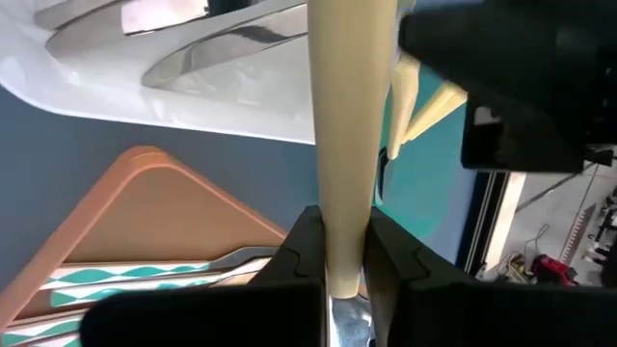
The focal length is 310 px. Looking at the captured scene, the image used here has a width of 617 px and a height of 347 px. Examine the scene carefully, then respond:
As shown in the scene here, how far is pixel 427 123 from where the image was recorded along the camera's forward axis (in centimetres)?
29.1

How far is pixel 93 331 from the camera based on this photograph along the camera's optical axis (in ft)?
0.12

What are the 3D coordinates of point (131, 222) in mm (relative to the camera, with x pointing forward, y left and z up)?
(224, 126, -36)

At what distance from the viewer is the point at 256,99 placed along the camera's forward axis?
0.24 meters

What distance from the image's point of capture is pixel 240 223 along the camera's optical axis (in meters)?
0.28

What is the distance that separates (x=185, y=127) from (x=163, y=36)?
0.06 metres

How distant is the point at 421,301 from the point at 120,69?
20.3cm

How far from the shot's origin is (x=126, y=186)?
0.21 metres

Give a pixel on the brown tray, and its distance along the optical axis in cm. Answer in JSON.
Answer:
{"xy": [145, 201], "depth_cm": 22.4}

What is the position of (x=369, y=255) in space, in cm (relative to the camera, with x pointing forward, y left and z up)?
(8.1, -1.6, -2.2)

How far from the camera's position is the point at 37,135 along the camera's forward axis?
180mm

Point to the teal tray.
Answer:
(435, 193)

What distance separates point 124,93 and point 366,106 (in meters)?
0.18

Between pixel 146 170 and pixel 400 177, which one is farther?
pixel 400 177

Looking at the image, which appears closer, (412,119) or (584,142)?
(584,142)

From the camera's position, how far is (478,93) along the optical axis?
91 mm

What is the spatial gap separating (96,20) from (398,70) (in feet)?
0.59

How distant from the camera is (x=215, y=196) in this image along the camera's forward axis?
0.25m

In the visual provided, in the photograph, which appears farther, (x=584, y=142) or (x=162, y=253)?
(x=162, y=253)
